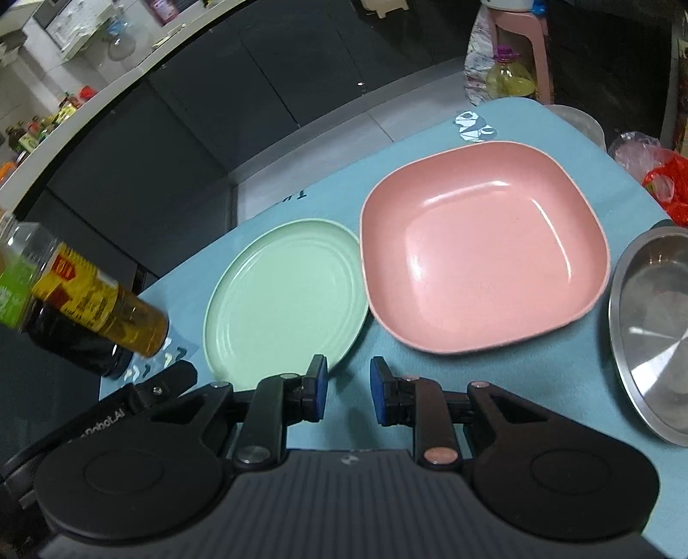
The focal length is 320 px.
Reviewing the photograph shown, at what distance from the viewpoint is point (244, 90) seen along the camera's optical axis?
106.1 centimetres

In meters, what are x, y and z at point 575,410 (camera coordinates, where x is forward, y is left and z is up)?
(0.123, -0.116, -0.063)

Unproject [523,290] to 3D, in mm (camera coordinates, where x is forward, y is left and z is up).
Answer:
(164, -102, -3)

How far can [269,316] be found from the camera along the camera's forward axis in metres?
0.232

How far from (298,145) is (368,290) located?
1339 millimetres

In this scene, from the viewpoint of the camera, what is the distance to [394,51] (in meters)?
1.057

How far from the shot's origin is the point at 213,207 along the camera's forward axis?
111.5 cm

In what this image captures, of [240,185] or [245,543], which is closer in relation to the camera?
[245,543]

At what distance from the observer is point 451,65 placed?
113.5 cm

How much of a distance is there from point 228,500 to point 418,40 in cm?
147.9

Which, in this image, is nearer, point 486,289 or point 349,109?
point 486,289

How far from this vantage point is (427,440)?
0.061 metres

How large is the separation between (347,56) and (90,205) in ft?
3.522

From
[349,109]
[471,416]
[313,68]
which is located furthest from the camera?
[349,109]

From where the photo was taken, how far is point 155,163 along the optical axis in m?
0.818

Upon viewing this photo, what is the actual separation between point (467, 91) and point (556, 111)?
52.4 centimetres

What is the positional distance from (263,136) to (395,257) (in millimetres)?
1281

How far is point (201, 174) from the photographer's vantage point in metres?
1.104

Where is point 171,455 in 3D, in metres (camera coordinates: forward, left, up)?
(0.050, 0.035, -0.034)

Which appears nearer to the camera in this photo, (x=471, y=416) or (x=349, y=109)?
(x=471, y=416)

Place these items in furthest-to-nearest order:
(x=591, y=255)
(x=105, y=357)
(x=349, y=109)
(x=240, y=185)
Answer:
1. (x=240, y=185)
2. (x=349, y=109)
3. (x=105, y=357)
4. (x=591, y=255)

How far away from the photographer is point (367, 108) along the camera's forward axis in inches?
49.66

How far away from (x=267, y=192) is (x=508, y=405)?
4.386ft
